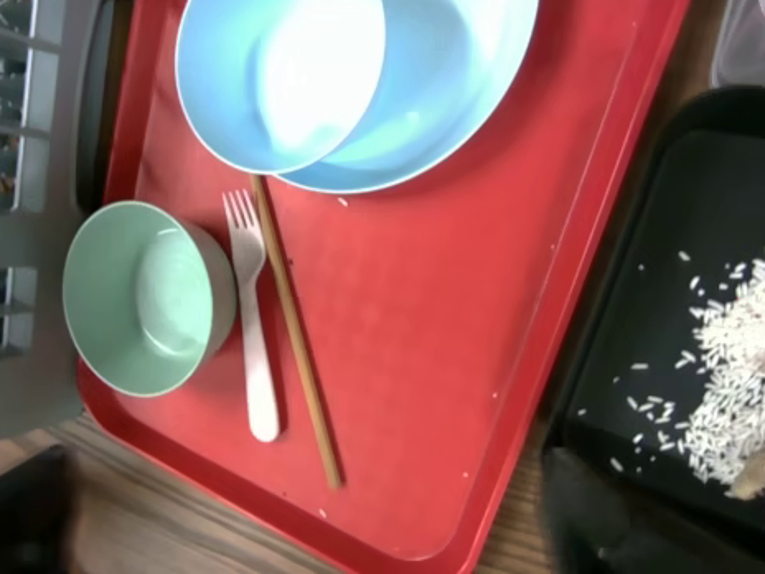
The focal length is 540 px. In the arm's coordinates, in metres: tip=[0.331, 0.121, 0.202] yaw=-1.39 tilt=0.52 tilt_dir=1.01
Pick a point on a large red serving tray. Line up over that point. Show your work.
Large red serving tray: at (439, 268)
Spot straight below the gripper: (463, 311)
Offset right in the image ≈ -0.013 m
Offset up in the image ≈ 0.023 m
Image right, in the arm's axes = (cos(yaw), sin(yaw)) = (cos(-1.39), sin(-1.39)) = (0.180, -0.984)
Image up, in the arm's axes = (-sin(yaw), cos(yaw)) = (0.984, 0.180)
Move = offset right × image right + offset up × image up = -0.013 × (0.180, -0.984) + 0.023 × (0.984, 0.180) = (0.020, 0.017) m
Target = tip + move = (0.331, 0.121) + (0.020, 0.017) = (0.351, 0.138) m
Distance to move = √(0.020² + 0.017²) = 0.026 m
Lined up before moving (within 0.02 m)? 0.026 ≥ 0.02, so no
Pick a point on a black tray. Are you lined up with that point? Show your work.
Black tray: at (747, 147)
Spot straight below the gripper: (463, 311)
Offset right in the image ≈ 0.118 m
Offset up in the image ≈ 0.079 m
Image right, in the arm's axes = (cos(yaw), sin(yaw)) = (cos(-1.39), sin(-1.39)) = (0.180, -0.984)
Image up, in the arm's axes = (-sin(yaw), cos(yaw)) = (0.984, 0.180)
Move = offset right × image right + offset up × image up = 0.118 × (0.180, -0.984) + 0.079 × (0.984, 0.180) = (0.099, -0.102) m
Target = tip + move = (0.331, 0.121) + (0.099, -0.102) = (0.430, 0.019) m
Distance to move = √(0.099² + (-0.102)²) = 0.142 m
Lined up (within 0.02 m)? 0.142 ≥ 0.02, so no
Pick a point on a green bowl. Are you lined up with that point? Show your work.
Green bowl: at (150, 287)
Spot straight below the gripper: (463, 311)
Offset right in the image ≈ -0.212 m
Offset up in the image ≈ 0.003 m
Image right, in the arm's axes = (cos(yaw), sin(yaw)) = (cos(-1.39), sin(-1.39)) = (0.180, -0.984)
Image up, in the arm's axes = (-sin(yaw), cos(yaw)) = (0.984, 0.180)
Move = offset right × image right + offset up × image up = -0.212 × (0.180, -0.984) + 0.003 × (0.984, 0.180) = (-0.035, 0.209) m
Target = tip + move = (0.331, 0.121) + (-0.035, 0.209) = (0.296, 0.330) m
Distance to move = √((-0.035)² + 0.209²) = 0.212 m
Lined up (within 0.02 m)? 0.212 ≥ 0.02, so no
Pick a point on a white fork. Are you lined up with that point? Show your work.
White fork: at (244, 230)
Spot straight below the gripper: (463, 311)
Offset right in the image ≈ -0.133 m
Offset up in the image ≈ 0.043 m
Image right, in the arm's axes = (cos(yaw), sin(yaw)) = (cos(-1.39), sin(-1.39)) = (0.180, -0.984)
Image up, in the arm's axes = (-sin(yaw), cos(yaw)) = (0.984, 0.180)
Move = offset right × image right + offset up × image up = -0.133 × (0.180, -0.984) + 0.043 × (0.984, 0.180) = (0.018, 0.139) m
Target = tip + move = (0.331, 0.121) + (0.018, 0.139) = (0.349, 0.260) m
Distance to move = √(0.018² + 0.139²) = 0.140 m
Lined up (within 0.02 m)? 0.140 ≥ 0.02, so no
